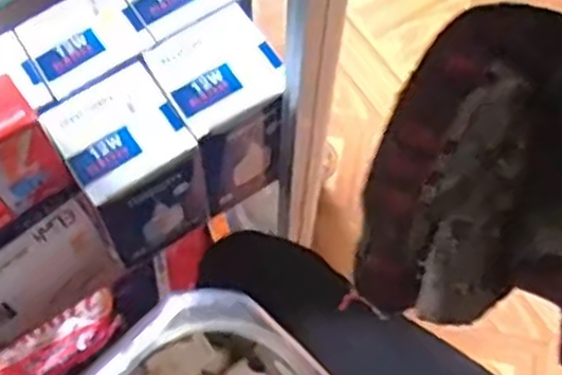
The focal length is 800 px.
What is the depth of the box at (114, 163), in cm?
62.2
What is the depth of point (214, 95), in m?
0.598
